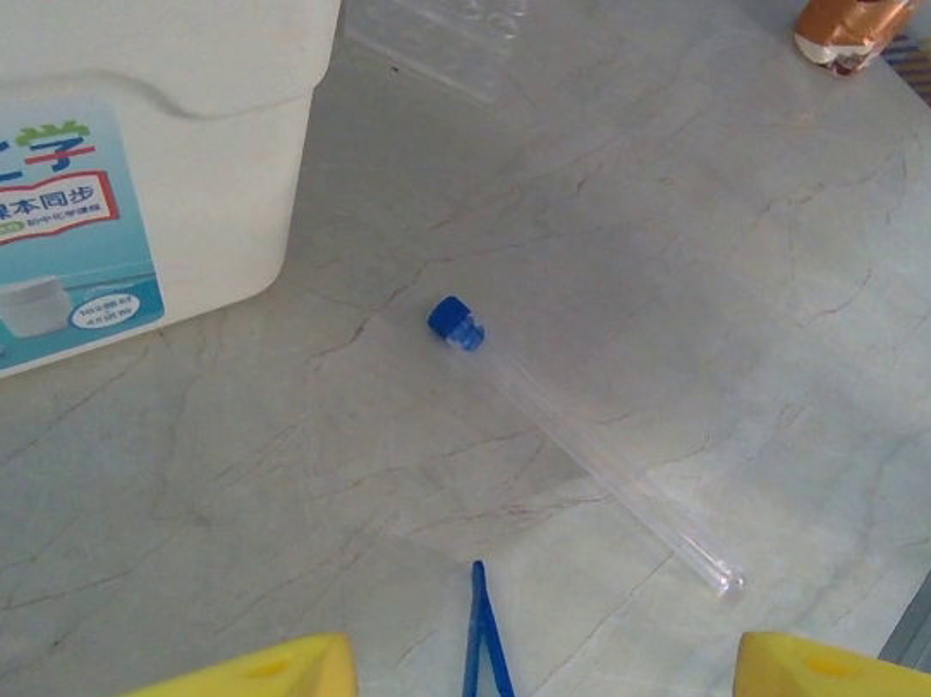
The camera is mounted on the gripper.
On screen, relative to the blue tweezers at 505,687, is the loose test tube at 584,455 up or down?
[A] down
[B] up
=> [B]
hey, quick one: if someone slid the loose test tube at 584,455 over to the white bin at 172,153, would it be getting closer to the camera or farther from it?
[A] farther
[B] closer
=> [B]
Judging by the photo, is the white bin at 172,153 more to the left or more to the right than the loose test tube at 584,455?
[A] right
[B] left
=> [B]
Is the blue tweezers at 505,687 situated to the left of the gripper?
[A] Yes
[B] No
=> [A]
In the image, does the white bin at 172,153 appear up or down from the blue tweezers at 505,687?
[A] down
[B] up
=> [B]
